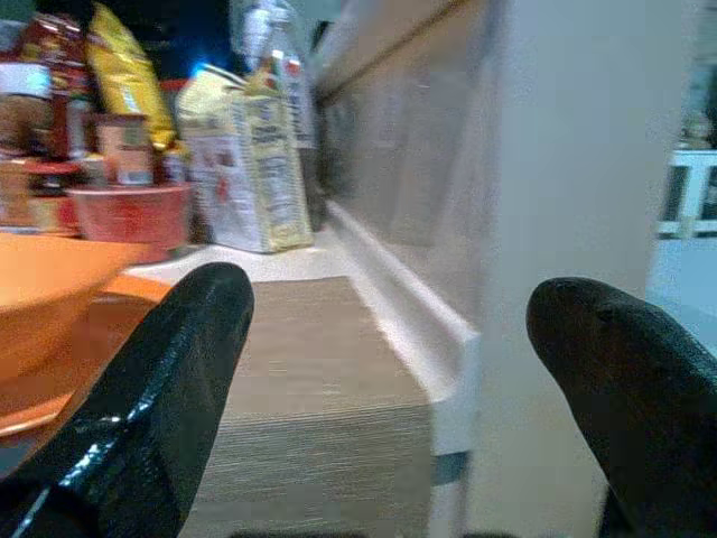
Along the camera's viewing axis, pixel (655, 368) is 6.7 centimeters out.
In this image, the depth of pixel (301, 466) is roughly 23.0 centimeters.
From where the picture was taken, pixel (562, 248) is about 22.7 centimeters away.
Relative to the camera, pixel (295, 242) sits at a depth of 57.0 centimeters.
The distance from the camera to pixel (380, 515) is 25.3 centimeters.
